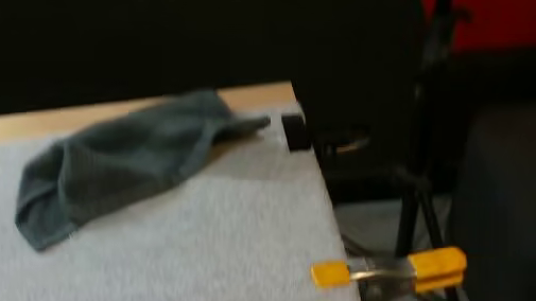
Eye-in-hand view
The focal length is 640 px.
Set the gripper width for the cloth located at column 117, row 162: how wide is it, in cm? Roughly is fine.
10
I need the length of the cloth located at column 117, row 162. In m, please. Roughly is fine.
0.26
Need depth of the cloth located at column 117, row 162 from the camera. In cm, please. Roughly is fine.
69
